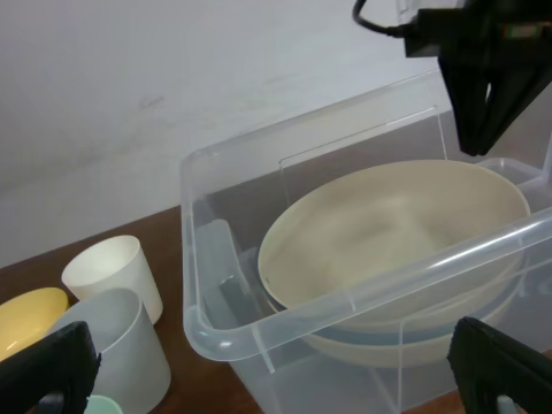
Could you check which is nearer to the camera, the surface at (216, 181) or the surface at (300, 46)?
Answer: the surface at (216, 181)
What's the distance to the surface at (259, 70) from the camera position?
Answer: 0.563 m
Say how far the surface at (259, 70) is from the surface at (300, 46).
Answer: 0.072 m
